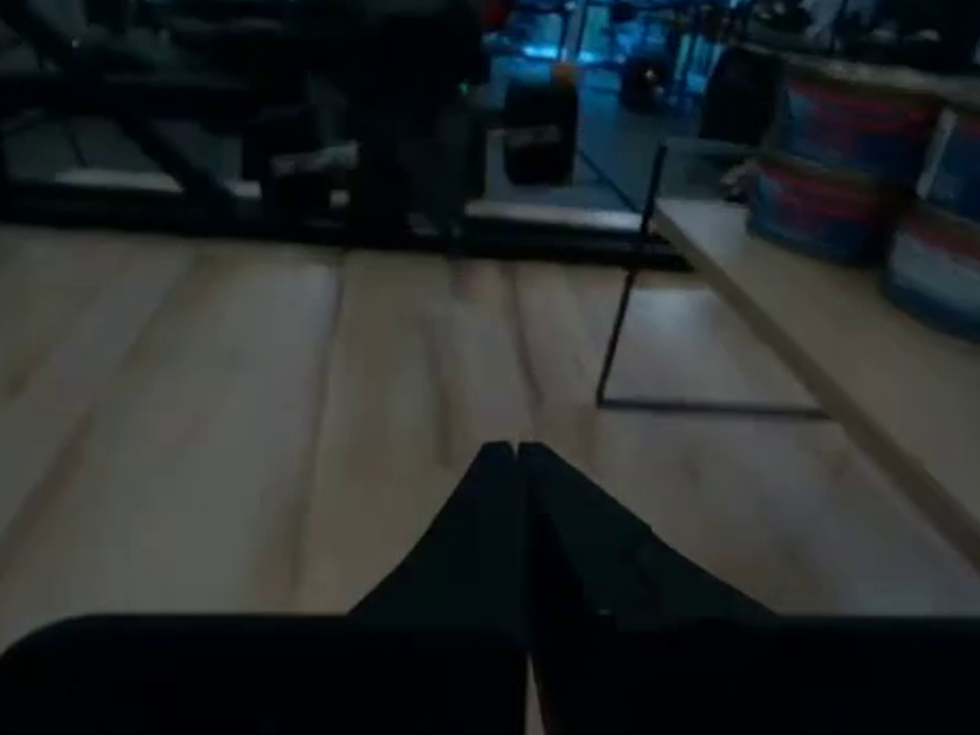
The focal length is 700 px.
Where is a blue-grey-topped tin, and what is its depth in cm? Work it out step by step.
Location: (857, 107)
Edge pixels: (844, 169), (870, 66)
Apparent span = √((870 − 844)² + (169 − 66)²) = 106 px
Actual span ≈ 4.7 cm
Depth = focal length × actual span ÷ apparent span = 700 × 4.7 ÷ 106 = 31.0 cm
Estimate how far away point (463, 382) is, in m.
0.486
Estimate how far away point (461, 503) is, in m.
0.083
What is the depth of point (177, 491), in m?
0.359
